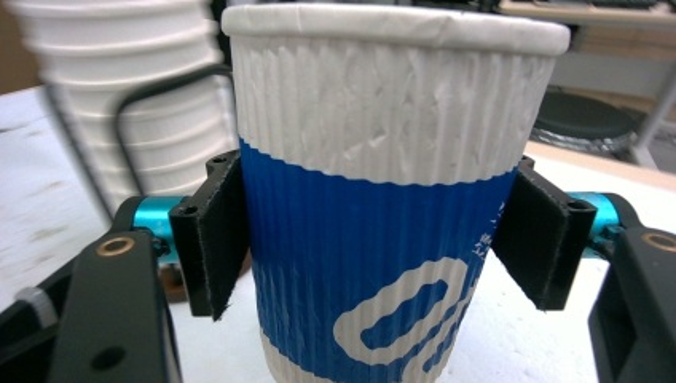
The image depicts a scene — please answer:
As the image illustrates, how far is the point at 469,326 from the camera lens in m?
0.194

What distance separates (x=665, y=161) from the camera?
1571 millimetres

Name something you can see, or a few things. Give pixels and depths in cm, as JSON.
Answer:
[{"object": "cup", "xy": [383, 200], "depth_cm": 6.2}]

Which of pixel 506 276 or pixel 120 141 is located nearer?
pixel 120 141

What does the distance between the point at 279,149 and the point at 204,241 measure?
2.6cm

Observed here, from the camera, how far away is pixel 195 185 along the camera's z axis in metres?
0.188

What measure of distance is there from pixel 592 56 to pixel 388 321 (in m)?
1.877

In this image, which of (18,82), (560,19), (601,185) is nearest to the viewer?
(601,185)

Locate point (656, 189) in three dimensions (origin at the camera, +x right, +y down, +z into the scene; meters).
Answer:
(0.277, -0.001, 0.300)

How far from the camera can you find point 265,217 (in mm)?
77

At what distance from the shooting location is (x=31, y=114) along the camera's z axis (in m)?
0.449

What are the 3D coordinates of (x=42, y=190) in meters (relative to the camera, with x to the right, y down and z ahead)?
(-0.264, 0.000, 0.306)

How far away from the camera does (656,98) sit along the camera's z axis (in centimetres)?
140.4

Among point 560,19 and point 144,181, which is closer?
point 144,181

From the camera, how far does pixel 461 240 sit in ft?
0.235

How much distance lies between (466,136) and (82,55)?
0.515 feet

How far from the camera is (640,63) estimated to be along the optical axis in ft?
4.610

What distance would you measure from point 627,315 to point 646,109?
1891mm
